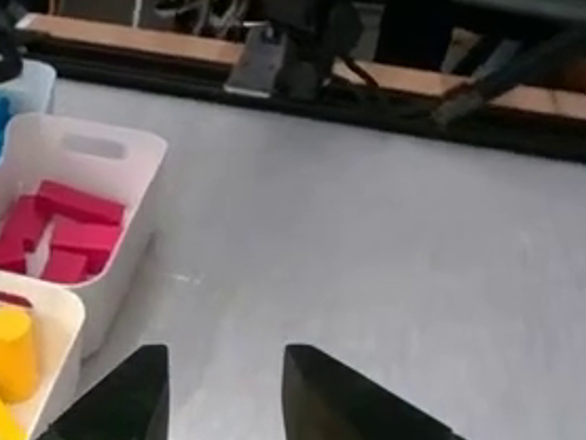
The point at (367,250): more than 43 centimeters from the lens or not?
yes
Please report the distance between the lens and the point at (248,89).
79.2 centimeters
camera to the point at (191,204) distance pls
63.2 centimeters
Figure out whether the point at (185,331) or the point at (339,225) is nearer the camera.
the point at (185,331)
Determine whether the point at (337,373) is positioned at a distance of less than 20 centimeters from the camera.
yes
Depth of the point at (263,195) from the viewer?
66.0 centimeters
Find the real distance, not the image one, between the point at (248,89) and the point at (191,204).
21.1 centimeters
